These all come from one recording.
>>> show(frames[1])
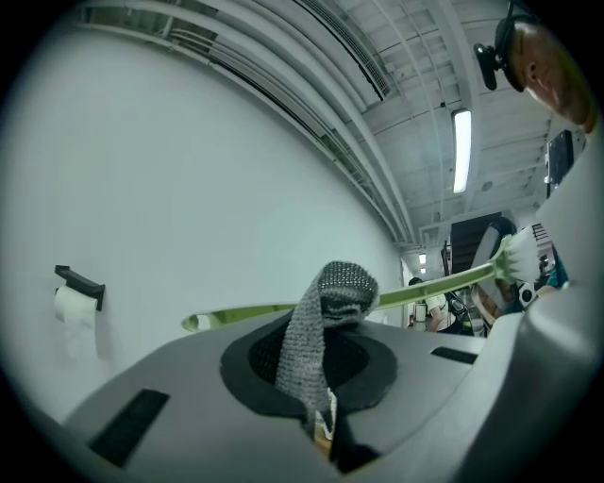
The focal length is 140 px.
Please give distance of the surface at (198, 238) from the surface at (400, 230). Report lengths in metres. 3.048 m
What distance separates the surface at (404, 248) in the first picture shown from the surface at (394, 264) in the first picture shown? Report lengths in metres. 1.035 m
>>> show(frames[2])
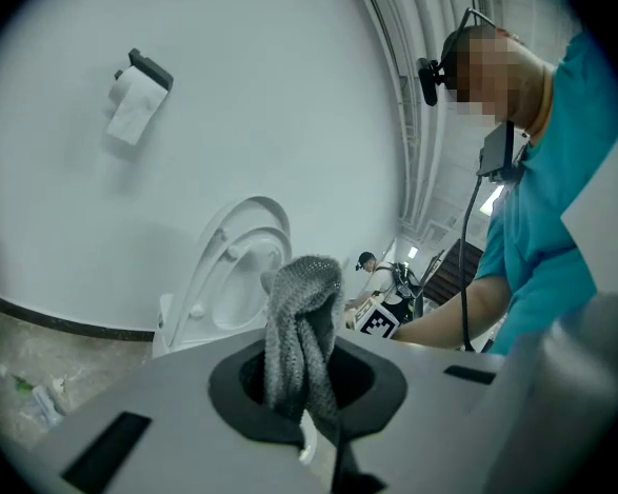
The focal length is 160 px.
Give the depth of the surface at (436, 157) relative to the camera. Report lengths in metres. 1.398 m
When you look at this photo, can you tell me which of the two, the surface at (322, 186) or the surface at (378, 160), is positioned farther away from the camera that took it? the surface at (378, 160)
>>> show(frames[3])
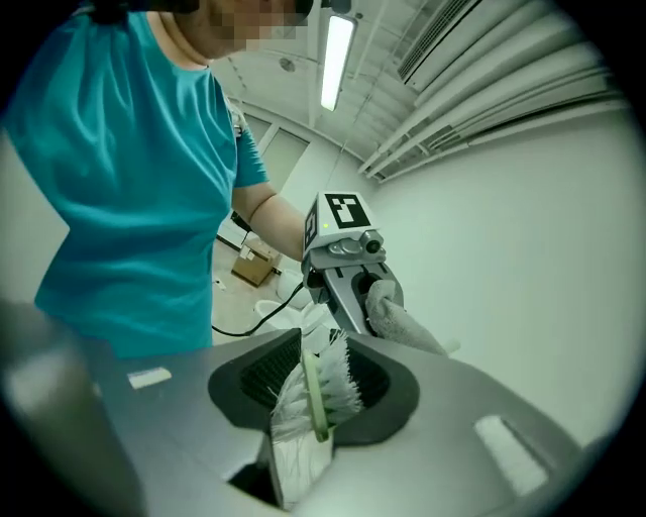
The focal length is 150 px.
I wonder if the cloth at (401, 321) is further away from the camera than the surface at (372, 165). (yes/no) no
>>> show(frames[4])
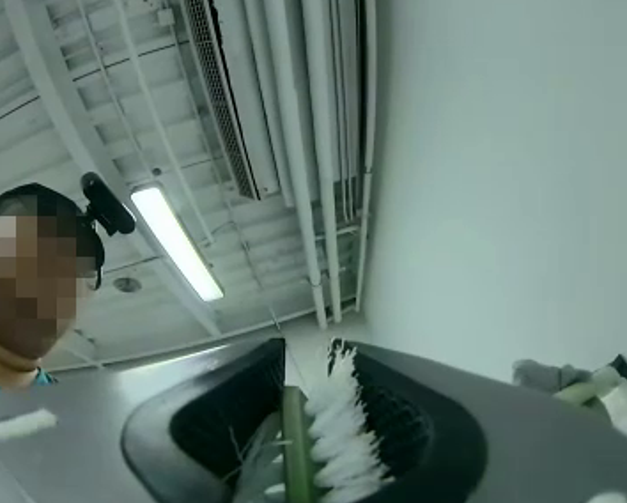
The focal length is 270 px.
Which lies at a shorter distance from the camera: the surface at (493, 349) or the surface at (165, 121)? the surface at (493, 349)
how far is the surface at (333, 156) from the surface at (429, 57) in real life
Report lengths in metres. 0.819 m
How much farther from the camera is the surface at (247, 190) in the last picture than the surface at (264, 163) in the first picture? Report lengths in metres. 0.816 m
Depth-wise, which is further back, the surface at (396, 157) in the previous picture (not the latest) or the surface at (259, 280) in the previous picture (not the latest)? the surface at (259, 280) in the previous picture (not the latest)
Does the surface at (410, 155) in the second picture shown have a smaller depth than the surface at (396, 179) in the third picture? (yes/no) yes
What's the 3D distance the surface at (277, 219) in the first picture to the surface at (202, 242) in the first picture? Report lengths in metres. 0.415 m
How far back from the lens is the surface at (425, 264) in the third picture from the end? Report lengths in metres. 4.558 m
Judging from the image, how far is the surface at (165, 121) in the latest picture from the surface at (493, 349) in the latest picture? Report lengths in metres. 2.048 m
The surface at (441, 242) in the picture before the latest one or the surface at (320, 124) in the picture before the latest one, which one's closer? the surface at (441, 242) in the picture before the latest one
